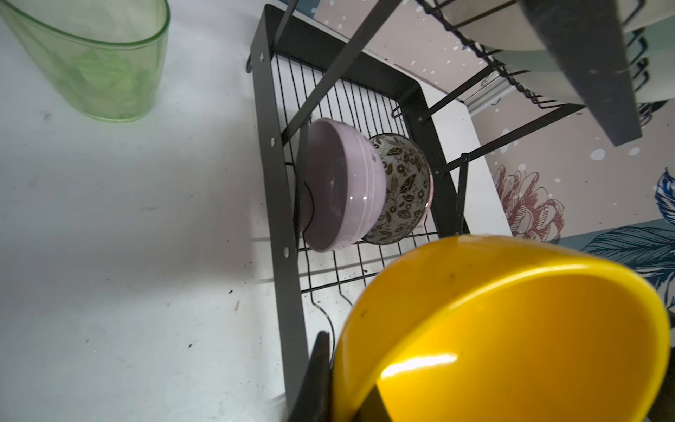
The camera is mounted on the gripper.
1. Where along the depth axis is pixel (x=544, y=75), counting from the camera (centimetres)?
17.2
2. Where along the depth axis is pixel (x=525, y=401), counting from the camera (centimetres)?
10.2
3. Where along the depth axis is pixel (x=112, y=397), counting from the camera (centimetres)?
15.5
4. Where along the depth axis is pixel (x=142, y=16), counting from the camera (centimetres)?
18.2
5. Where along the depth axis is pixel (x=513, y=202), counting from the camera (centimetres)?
66.7
